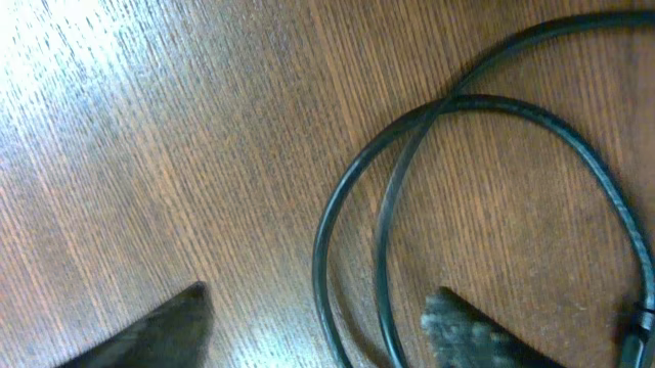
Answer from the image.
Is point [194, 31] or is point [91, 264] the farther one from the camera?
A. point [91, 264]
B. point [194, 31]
A. point [91, 264]
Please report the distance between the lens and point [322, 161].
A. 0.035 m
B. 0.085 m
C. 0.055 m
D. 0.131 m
D. 0.131 m
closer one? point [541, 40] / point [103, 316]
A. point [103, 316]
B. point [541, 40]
B. point [541, 40]
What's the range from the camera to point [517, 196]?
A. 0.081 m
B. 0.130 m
B. 0.130 m
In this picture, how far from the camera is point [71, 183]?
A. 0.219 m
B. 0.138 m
B. 0.138 m
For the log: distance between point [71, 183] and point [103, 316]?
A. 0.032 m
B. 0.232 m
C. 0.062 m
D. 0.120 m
C. 0.062 m
